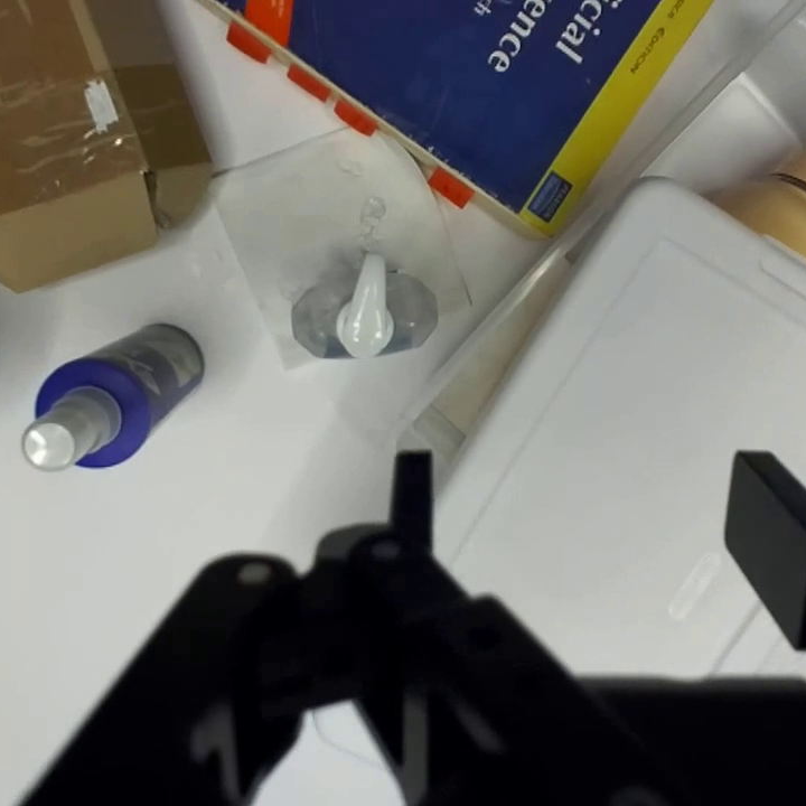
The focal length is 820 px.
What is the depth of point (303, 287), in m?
0.509
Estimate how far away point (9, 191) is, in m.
0.425
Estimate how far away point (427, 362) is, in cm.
52.4
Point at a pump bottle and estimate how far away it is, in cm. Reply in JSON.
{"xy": [367, 319], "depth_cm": 34.4}
